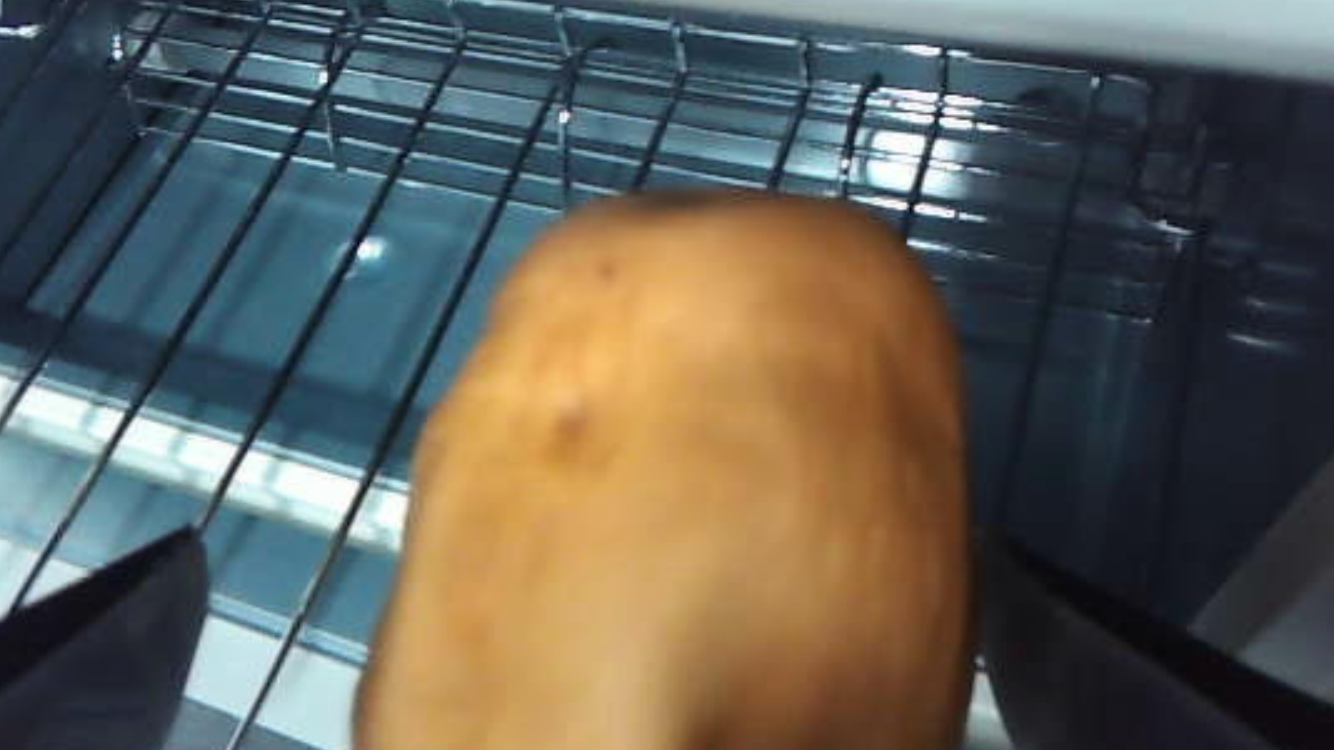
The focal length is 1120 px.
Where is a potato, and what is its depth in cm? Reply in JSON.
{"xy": [688, 543], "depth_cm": 8.9}
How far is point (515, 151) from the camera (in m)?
0.263
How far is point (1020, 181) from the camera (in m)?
0.248
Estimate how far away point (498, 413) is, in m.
0.100
